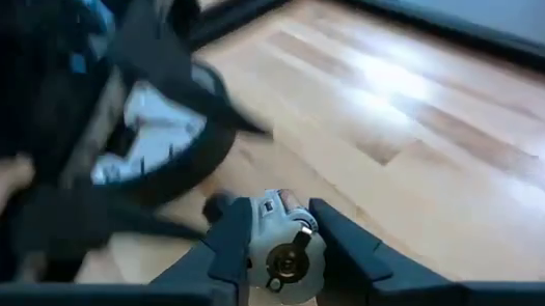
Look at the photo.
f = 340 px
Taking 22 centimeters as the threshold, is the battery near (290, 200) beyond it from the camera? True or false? false
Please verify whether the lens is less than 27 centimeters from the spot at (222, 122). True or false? true
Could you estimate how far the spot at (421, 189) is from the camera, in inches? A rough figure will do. Around 11 inches.
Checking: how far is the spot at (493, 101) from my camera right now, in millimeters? I'd estimate 336 millimeters.
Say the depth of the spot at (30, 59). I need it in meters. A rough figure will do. About 0.14 meters.
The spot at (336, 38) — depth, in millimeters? The depth is 448 millimeters.
